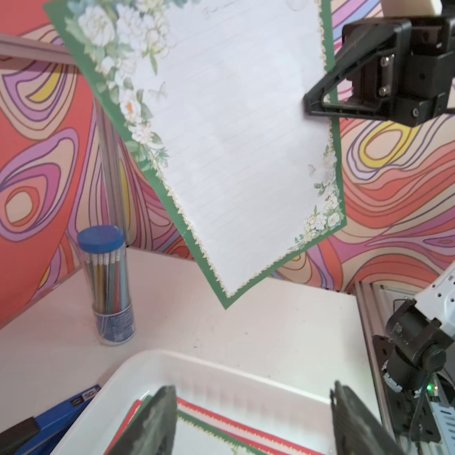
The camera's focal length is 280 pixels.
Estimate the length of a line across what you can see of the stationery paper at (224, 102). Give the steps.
True size ≈ 17.3 cm
Edge pixels: (133, 157), (331, 39)
Size in pixels = √((331 − 133)² + (157 − 39)²) = 230 px
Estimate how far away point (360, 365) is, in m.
0.541
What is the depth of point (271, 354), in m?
0.541
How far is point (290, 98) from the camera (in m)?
0.225
